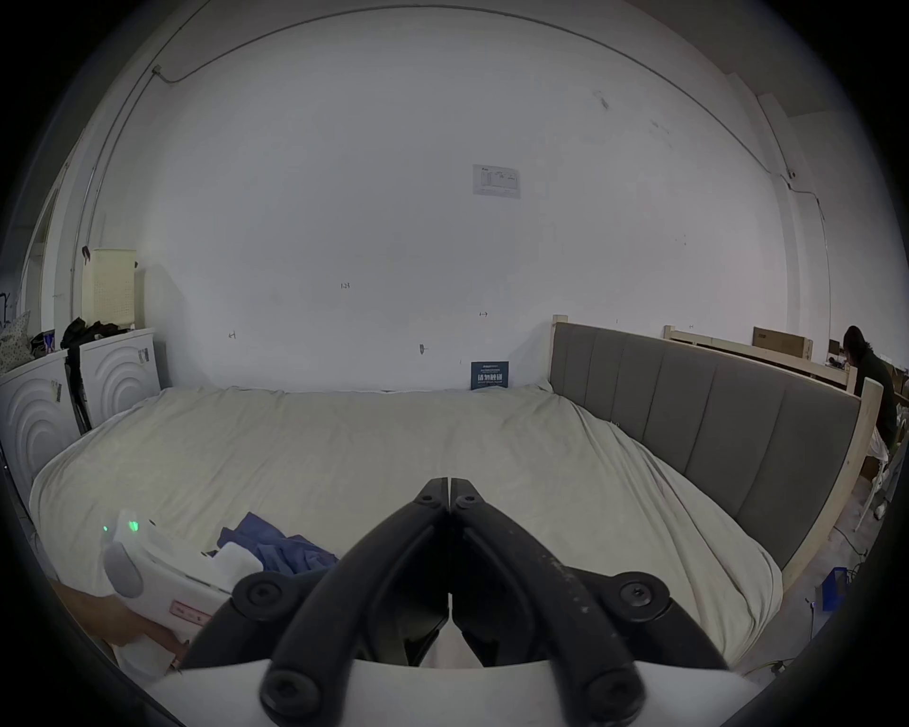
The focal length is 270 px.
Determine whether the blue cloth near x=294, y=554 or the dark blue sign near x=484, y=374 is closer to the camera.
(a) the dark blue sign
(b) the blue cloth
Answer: (b) the blue cloth
